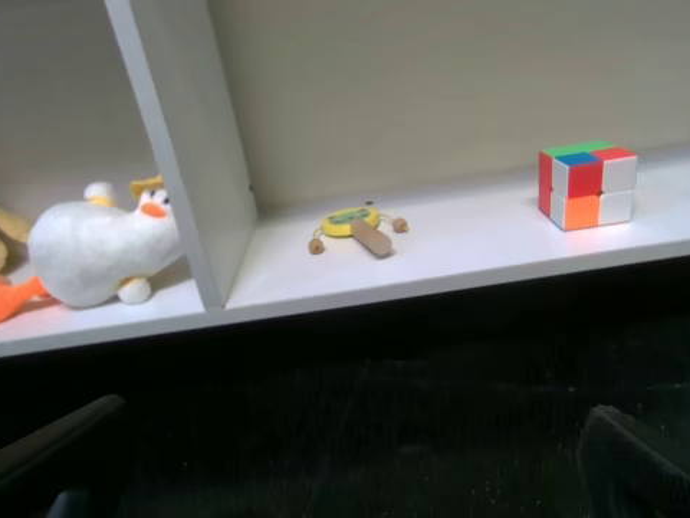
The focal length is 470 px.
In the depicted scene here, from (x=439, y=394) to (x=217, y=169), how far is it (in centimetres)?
22.5

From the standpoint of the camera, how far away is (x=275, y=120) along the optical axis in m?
0.423

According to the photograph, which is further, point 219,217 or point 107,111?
point 107,111

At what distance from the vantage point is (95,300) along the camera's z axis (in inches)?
13.04

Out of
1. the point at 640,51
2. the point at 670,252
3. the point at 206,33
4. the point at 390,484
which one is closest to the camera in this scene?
the point at 390,484

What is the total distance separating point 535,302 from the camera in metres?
0.382

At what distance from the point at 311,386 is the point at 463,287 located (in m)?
0.135

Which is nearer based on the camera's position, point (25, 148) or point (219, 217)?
point (219, 217)

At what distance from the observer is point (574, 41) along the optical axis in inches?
15.92

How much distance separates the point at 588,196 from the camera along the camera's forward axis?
31.7cm

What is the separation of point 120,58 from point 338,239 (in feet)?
0.794

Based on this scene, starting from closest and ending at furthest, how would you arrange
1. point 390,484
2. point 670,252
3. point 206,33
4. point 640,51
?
point 390,484 < point 670,252 < point 206,33 < point 640,51

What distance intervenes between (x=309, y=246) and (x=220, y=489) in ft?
0.572

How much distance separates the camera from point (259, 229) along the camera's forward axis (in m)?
0.417

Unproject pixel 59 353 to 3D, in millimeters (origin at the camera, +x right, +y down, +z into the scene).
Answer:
(-264, 87, 439)

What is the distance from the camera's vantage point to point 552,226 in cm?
34.0

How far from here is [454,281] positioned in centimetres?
30.5

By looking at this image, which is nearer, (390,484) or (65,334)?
(390,484)

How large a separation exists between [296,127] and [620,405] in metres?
0.333

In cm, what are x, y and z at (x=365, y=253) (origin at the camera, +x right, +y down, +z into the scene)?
(1.6, -0.4, 34.9)

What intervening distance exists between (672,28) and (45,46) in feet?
1.756

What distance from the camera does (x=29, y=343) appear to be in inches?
12.51

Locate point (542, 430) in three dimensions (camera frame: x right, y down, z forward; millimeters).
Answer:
(120, 104, 279)
